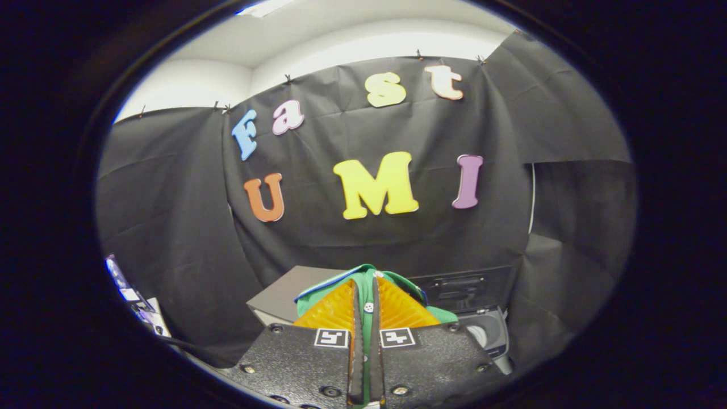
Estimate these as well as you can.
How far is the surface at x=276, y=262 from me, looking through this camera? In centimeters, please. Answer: approximately 101.5 cm
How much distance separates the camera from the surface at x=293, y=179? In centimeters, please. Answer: approximately 90.3 cm
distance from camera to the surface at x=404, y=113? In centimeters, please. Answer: approximately 71.3 cm
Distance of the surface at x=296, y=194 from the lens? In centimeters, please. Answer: approximately 91.3 cm
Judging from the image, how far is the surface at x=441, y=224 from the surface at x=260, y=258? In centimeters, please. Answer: approximately 117.3 cm
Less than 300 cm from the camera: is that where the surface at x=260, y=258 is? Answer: yep
